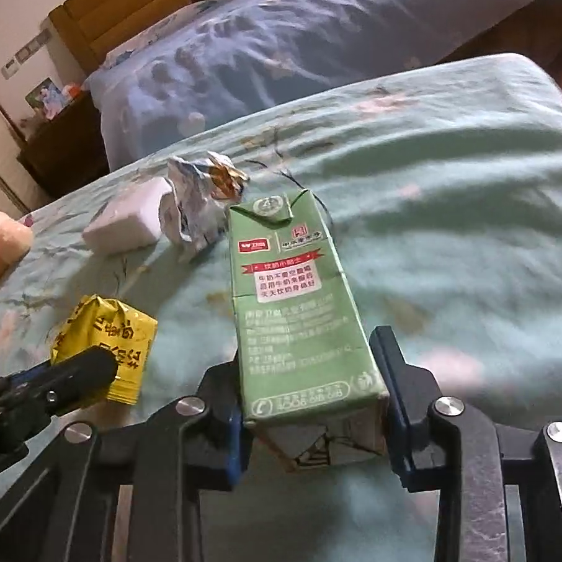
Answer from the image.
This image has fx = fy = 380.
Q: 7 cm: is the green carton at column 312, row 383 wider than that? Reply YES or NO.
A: NO
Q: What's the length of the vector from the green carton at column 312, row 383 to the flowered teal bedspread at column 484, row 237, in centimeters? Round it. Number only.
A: 11
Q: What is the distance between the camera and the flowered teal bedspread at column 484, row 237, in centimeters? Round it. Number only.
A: 15
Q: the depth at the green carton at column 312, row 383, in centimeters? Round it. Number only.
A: 8
